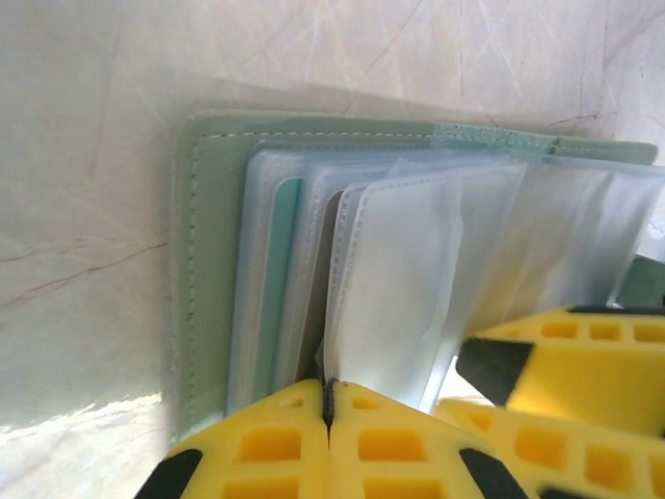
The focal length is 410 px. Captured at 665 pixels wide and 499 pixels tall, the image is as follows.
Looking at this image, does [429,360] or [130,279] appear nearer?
[130,279]

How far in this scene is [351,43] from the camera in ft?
0.245

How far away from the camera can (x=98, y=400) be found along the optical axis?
3.22 inches

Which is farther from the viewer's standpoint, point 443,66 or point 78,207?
point 443,66

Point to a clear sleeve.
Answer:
(400, 281)

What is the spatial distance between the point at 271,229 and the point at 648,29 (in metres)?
0.136

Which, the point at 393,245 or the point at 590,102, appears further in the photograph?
the point at 590,102

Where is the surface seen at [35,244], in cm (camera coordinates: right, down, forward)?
(-4.5, -0.1, 6.3)

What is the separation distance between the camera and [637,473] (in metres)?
0.078

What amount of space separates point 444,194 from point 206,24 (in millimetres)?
60

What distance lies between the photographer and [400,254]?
93 millimetres

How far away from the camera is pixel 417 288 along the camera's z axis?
0.105 m

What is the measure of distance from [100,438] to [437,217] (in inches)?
3.52

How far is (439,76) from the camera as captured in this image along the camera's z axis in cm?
8.9

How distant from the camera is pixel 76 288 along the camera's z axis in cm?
6.9

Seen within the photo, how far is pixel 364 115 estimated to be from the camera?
83 millimetres

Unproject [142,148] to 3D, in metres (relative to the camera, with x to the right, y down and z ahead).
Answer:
(-0.029, -0.016, 0.064)
